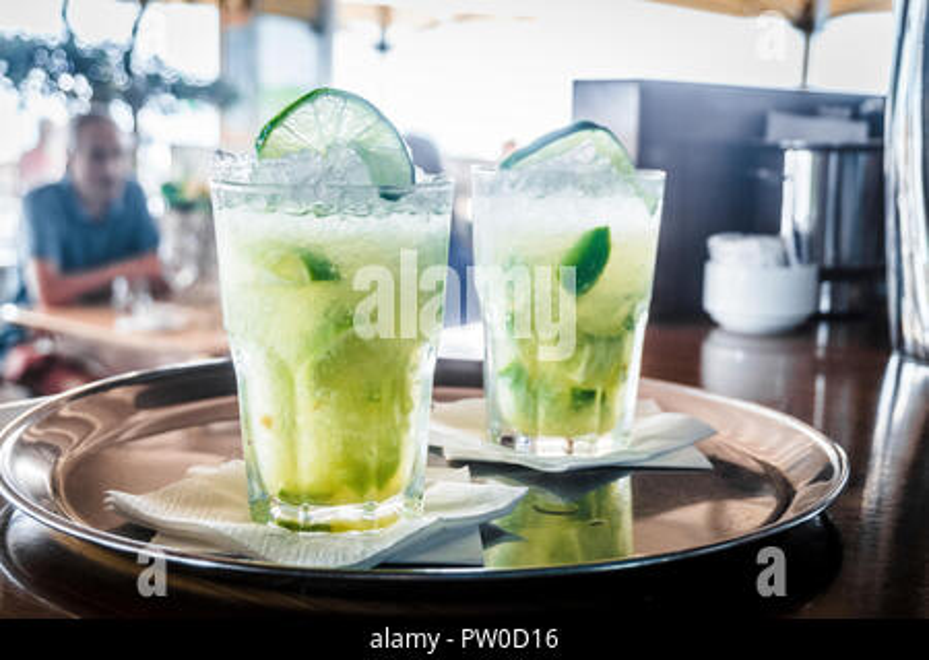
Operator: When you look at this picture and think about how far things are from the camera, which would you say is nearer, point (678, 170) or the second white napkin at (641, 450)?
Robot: The second white napkin at (641, 450) is closer.
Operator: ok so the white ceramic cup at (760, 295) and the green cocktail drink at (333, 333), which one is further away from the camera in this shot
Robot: It's the white ceramic cup.
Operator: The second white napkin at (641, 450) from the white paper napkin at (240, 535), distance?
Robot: I get 20.4 centimetres.
